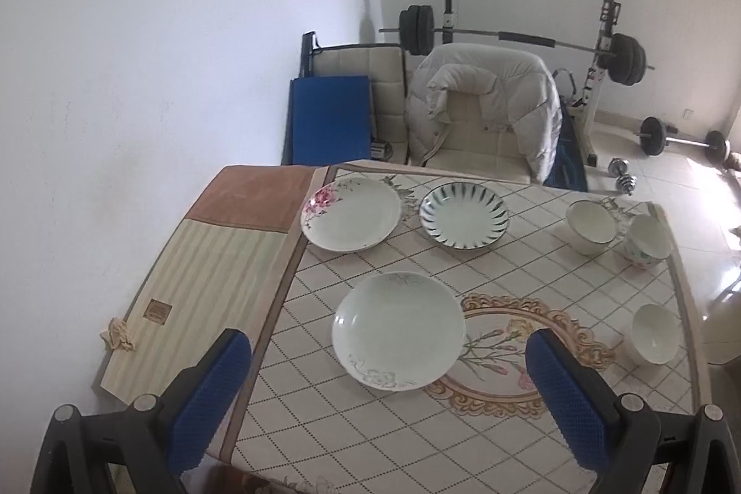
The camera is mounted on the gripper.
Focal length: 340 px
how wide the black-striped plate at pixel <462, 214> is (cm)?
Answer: Probably around 19 cm.
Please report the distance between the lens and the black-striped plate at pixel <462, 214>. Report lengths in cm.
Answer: 68 cm or so.
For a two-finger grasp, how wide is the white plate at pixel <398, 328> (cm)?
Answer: Approximately 21 cm.
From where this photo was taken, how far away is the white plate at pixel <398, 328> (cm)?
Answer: Maybe 54 cm.
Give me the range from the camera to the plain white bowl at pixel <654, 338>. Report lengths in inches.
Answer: Roughly 17 in from the viewpoint.
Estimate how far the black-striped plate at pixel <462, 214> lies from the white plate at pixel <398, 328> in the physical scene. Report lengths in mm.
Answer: About 279 mm.
